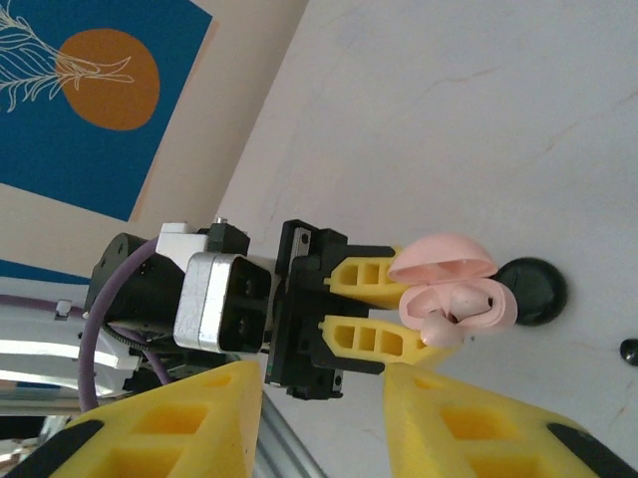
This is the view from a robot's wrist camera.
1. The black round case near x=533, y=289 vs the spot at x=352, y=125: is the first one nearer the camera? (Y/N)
Y
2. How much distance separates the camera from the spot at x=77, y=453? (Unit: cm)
5.5 cm
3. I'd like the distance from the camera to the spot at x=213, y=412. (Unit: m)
0.066 m
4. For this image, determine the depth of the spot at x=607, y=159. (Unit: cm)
27.3 cm
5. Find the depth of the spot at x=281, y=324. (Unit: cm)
21.3 cm
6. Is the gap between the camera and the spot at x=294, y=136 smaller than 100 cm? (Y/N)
Y
